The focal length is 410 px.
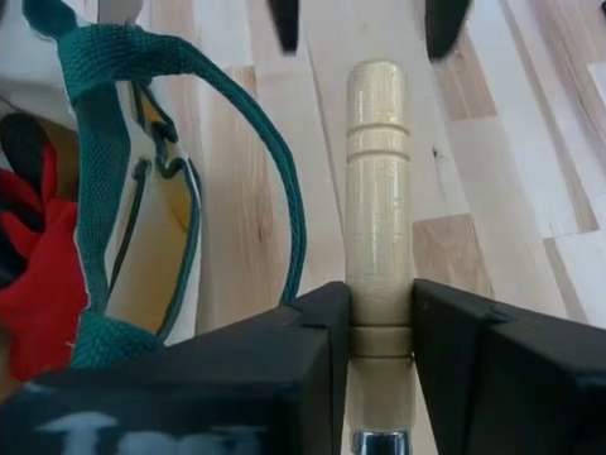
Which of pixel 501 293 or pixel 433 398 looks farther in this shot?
pixel 501 293

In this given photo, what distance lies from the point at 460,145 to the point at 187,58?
0.707ft

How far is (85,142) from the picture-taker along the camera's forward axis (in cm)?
12.7

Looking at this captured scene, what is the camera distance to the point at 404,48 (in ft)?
1.065

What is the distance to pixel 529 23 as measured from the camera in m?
0.330

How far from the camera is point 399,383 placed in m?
0.092

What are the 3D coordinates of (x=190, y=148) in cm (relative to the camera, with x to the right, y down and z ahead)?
(-8.0, -5.6, 29.9)

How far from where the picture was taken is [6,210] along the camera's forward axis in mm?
180

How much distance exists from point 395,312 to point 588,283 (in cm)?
23.2

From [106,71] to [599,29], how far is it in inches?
15.17

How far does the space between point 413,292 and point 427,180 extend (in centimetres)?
20.2

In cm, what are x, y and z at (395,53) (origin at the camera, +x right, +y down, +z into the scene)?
(7.5, -13.9, 32.3)

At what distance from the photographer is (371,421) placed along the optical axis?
90mm

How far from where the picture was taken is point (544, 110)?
0.300 metres

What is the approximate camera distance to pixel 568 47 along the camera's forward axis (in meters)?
0.320

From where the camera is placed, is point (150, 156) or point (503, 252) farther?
point (503, 252)

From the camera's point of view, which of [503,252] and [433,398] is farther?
[503,252]
